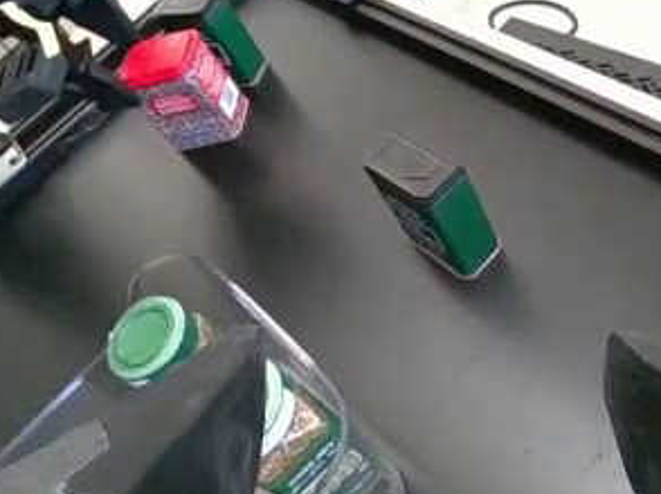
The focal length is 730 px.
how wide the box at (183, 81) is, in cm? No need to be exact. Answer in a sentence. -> Side to side, the width of the box at (183, 81) is about 10 cm.
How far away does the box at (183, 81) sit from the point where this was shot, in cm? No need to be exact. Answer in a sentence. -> The z-distance from the camera to the box at (183, 81) is 53 cm.
